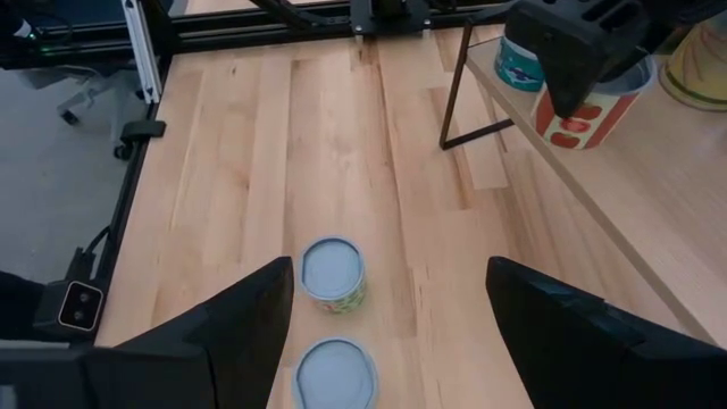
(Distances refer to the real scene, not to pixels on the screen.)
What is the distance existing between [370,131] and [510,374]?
0.33 metres

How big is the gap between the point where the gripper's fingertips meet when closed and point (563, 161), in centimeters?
23.6

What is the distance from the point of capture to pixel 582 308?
2.83 inches

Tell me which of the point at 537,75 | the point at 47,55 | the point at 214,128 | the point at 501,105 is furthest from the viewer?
the point at 47,55

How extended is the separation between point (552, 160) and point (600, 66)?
0.12 metres

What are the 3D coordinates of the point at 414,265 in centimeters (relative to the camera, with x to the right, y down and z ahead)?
(6.0, 6.5, 40.5)

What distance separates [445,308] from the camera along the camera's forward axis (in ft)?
1.25

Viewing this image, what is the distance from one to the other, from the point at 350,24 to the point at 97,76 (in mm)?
1214

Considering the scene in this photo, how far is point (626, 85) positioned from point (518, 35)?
0.11 metres

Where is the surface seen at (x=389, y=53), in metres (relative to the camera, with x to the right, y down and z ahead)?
(0.047, -0.238, 0.573)

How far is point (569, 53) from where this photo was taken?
18.0 centimetres

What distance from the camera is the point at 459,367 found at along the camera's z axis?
354 mm

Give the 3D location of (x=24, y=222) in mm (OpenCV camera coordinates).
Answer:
(-1324, 63, 1439)

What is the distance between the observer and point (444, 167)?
0.47 metres

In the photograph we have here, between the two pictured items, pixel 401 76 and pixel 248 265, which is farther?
pixel 401 76

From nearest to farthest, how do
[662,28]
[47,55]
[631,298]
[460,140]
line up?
[662,28]
[631,298]
[460,140]
[47,55]

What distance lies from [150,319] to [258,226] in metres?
0.15

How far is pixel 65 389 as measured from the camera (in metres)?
0.04

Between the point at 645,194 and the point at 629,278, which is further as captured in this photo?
the point at 629,278

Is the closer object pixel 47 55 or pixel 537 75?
pixel 537 75

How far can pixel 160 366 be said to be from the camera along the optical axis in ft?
0.15

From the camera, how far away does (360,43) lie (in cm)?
58.7

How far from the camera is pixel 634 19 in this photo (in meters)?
0.17

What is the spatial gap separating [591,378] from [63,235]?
179.3cm

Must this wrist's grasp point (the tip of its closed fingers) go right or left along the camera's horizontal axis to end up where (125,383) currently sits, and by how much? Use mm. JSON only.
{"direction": "left", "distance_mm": 36}

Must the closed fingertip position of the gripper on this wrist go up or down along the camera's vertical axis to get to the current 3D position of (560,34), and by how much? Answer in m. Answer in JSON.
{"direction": "up", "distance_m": 0.102}

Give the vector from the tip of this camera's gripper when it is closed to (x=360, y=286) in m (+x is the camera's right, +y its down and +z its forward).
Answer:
(-0.009, 0.059, 0.243)
